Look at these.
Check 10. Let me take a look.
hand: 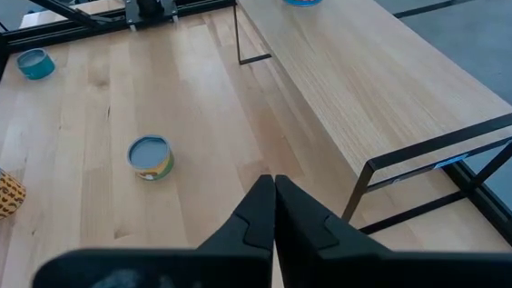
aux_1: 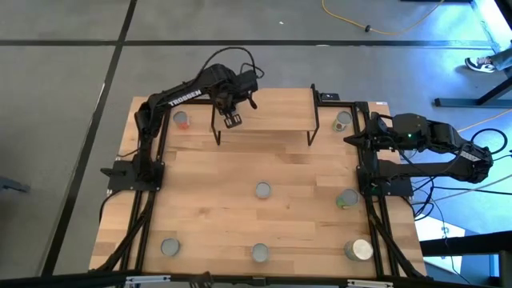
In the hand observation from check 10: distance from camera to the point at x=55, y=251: 15.1 in
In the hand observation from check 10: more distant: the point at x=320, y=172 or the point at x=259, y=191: the point at x=320, y=172
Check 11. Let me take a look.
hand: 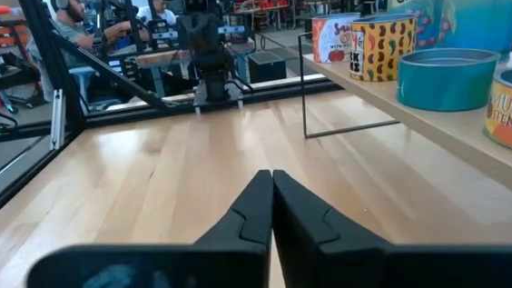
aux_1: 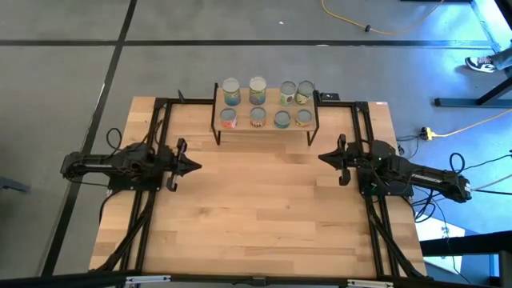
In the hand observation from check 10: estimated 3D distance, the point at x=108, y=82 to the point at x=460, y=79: 23.6 in
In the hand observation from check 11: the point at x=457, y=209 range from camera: 13.1 in
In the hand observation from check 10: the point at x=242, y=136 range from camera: 19.6 in
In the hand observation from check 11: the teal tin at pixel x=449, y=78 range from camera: 8.1 in
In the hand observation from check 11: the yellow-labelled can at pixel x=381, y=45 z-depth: 11.3 in
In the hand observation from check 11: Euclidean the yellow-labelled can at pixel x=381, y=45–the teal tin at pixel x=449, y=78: 3.8 in
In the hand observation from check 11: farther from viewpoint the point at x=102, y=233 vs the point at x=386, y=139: the point at x=386, y=139
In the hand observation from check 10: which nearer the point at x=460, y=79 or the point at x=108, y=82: the point at x=460, y=79
